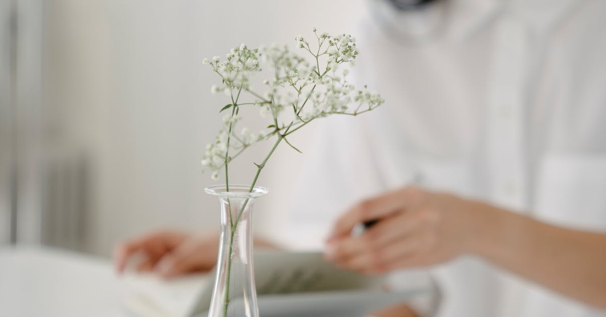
**Please tell me the depth of the baby's breath flower cluster at (284, 93) as seen from the camera.
1. 0.323 m 2. 0.943 m 3. 0.189 m 4. 0.552 m**
4

**Find the distance between the spot at pixel (232, 146) and the camera.
1. 0.551 m 2. 0.124 m 3. 0.058 m 4. 0.261 m**
1

**Give me the range from the camera to the spot at pixel (233, 207).
1. 0.967 m 2. 0.559 m 3. 0.323 m**
2

